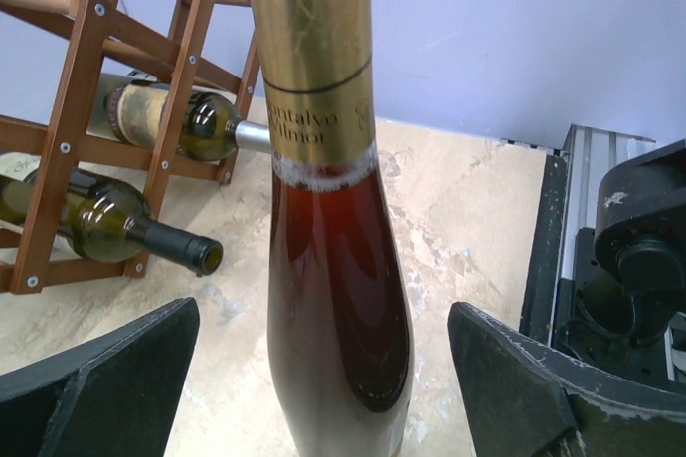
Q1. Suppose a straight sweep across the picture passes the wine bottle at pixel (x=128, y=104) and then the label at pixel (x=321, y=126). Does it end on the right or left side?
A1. Right.

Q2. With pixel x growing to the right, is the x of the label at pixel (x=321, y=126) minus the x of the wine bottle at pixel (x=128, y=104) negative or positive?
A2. Positive.

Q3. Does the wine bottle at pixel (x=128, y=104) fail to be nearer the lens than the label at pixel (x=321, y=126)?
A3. Yes.

